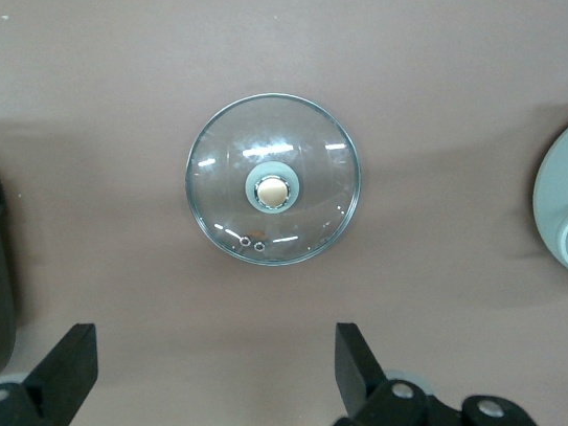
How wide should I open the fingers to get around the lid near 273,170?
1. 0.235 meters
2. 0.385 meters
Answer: 1
